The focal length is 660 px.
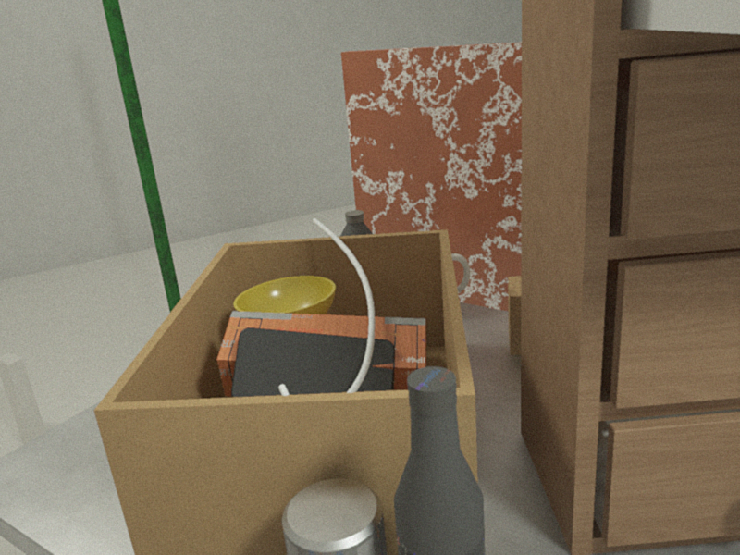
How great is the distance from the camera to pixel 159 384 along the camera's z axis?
0.62m

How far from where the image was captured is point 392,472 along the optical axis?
52.8cm

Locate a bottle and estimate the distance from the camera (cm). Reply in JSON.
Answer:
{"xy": [437, 475], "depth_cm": 41.2}

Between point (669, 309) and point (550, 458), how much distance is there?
0.671ft

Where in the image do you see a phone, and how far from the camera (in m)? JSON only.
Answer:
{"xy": [307, 363], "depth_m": 0.647}

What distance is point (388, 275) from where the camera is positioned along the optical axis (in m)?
0.88

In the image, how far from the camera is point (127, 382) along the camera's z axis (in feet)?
1.83

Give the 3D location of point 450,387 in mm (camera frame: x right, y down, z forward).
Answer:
(48, 66, 396)

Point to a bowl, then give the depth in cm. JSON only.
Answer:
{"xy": [289, 296], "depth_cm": 82.8}

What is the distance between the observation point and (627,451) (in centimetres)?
50.9

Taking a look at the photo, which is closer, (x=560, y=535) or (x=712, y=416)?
(x=712, y=416)

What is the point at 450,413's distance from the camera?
40.3 centimetres

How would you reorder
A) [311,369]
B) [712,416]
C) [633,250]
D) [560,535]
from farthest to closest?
[311,369] → [560,535] → [712,416] → [633,250]

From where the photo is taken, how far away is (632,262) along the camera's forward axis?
1.504 feet

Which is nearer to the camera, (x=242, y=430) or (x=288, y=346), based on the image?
(x=242, y=430)

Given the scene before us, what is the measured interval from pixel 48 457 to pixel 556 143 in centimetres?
65.2

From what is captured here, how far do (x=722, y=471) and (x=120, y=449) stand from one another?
0.48 m

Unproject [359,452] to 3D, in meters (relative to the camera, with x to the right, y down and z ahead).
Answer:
(-0.008, 0.139, 0.522)

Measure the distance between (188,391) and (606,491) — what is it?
1.383 feet

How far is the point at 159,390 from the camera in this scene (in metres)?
0.62
